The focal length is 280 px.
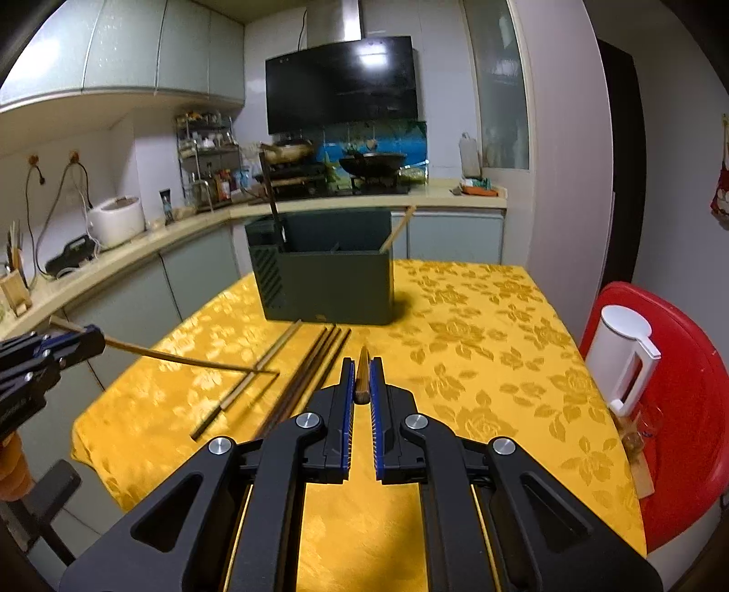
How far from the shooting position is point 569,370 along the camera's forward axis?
0.28 m

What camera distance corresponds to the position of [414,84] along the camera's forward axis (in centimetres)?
111.1

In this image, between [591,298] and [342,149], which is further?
[342,149]

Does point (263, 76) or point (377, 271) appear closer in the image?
point (377, 271)

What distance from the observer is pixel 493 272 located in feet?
1.86

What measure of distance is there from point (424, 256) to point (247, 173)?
1206 millimetres

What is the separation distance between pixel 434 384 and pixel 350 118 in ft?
4.69

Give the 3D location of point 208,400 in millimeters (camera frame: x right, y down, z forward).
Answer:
(-183, 121, 283)

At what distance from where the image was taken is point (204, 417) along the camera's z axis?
0.26 metres

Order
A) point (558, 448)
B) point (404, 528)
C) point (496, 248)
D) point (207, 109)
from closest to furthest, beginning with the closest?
1. point (404, 528)
2. point (558, 448)
3. point (496, 248)
4. point (207, 109)

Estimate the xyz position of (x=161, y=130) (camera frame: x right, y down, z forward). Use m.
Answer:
(-1.046, -0.880, 0.980)

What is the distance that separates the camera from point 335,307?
1.352 ft

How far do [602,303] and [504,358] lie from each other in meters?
0.50

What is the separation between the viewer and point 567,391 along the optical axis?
0.811 feet

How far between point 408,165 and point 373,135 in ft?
0.87

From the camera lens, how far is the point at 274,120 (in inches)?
51.54

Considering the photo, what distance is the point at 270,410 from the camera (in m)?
0.27
